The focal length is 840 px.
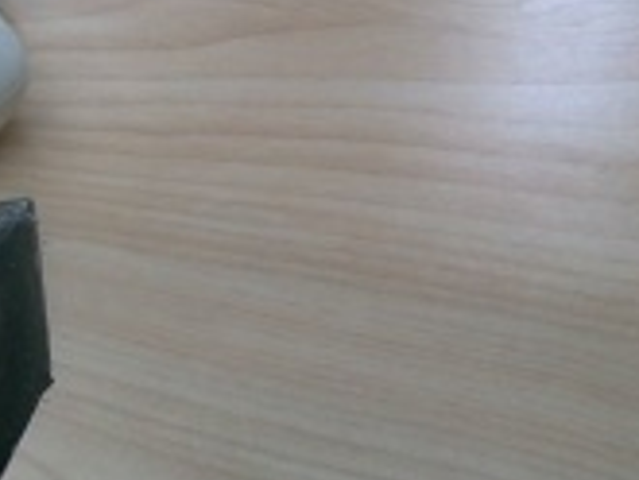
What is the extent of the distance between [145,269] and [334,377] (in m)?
0.04

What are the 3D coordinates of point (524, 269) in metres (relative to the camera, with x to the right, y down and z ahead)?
(0.037, 0.005, 0.153)

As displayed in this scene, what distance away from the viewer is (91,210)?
0.541 ft

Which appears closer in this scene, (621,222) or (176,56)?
(621,222)

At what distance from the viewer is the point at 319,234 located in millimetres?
160

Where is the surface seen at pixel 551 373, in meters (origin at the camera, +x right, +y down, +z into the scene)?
(0.038, 0.022, 0.139)

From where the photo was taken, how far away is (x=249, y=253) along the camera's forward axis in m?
0.16

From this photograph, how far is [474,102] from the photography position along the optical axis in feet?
0.61

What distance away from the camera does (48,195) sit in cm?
16.8

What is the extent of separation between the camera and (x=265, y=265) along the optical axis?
0.509ft

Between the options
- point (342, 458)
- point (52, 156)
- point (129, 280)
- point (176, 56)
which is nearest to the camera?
point (342, 458)

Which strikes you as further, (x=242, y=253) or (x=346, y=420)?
(x=242, y=253)

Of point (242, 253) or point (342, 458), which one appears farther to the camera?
point (242, 253)

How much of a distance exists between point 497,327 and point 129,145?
3.35 inches

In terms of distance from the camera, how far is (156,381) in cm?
13.9

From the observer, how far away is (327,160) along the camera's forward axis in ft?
0.57

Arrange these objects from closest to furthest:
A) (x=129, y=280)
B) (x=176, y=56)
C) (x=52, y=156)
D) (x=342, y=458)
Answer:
(x=342, y=458) → (x=129, y=280) → (x=52, y=156) → (x=176, y=56)

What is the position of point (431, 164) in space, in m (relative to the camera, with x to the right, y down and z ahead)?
(0.023, -0.016, 0.172)

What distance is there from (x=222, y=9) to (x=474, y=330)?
11.2 centimetres

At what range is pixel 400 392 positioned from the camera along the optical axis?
13.7 cm

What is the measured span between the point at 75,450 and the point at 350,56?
0.11 meters

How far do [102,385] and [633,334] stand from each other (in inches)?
3.50
